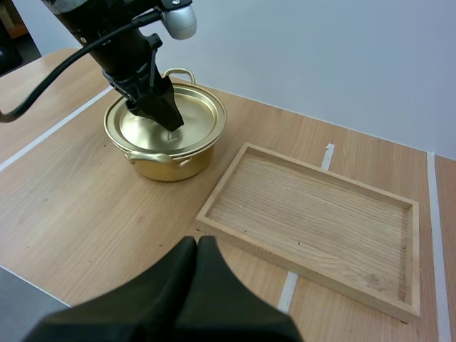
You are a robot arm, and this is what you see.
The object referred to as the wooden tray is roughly 26.1 centimetres long.
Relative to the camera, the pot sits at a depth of 32.2 centimetres.
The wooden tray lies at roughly 35.5 centimetres from the camera.
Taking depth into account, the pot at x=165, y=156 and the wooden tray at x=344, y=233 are 24.6 centimetres apart.
